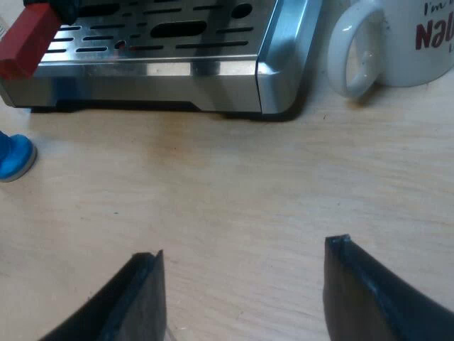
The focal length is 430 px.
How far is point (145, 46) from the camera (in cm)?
38.9
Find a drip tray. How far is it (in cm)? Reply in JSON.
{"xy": [225, 56], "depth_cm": 34.7}
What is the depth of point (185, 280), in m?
0.318
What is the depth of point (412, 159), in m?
0.314
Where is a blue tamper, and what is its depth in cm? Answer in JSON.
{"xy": [18, 150], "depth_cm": 42.9}
